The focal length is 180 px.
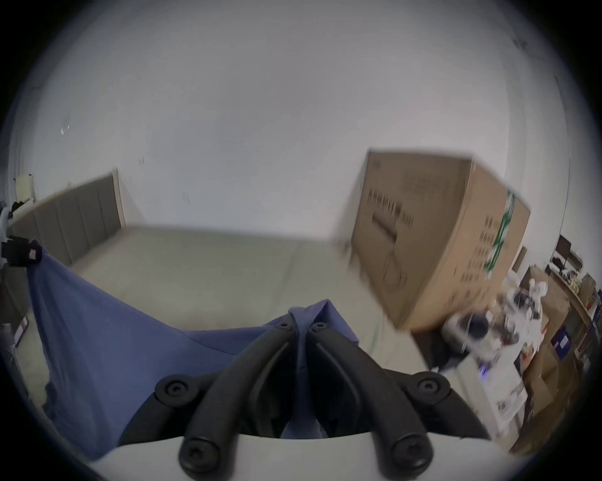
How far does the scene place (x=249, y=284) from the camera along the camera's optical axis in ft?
1.874

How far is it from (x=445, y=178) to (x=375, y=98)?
639 mm

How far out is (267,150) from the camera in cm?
76.1

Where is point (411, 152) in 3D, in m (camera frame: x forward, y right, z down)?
(0.452, 0.352, -0.282)

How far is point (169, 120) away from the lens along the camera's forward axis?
623 mm

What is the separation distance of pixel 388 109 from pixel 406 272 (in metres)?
0.792

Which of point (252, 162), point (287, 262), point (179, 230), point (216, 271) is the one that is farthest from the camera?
point (179, 230)

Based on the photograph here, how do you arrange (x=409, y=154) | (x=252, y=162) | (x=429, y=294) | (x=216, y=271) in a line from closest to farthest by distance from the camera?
(x=429, y=294) → (x=409, y=154) → (x=216, y=271) → (x=252, y=162)

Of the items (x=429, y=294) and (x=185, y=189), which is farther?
(x=185, y=189)

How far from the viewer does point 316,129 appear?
0.726 meters

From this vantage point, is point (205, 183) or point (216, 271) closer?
point (216, 271)

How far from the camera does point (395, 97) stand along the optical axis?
0.628 metres

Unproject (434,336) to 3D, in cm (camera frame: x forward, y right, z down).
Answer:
(41.4, 43.0, 30.9)

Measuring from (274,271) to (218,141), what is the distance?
2.204 ft

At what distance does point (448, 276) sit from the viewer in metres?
0.354

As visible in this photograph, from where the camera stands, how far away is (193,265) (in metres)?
0.609

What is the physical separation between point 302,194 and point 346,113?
46.2 centimetres

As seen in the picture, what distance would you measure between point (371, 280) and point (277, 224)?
0.542m

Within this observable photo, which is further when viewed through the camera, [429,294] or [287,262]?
[287,262]

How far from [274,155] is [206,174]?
364 millimetres

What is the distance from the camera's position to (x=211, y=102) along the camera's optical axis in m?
0.621

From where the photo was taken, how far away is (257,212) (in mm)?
895

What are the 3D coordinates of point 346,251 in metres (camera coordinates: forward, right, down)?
(0.878, 0.230, 0.055)
